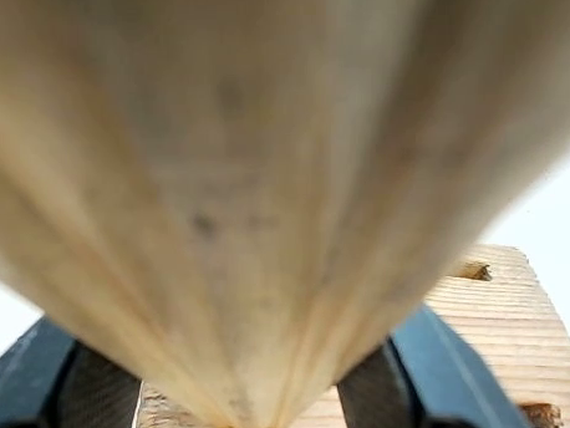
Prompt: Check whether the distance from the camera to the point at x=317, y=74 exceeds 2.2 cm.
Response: Yes.

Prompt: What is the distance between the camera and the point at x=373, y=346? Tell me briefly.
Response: Estimated at 7.0 cm.

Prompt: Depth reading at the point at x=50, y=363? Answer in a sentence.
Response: The camera is 5.9 cm from the point at x=50, y=363.

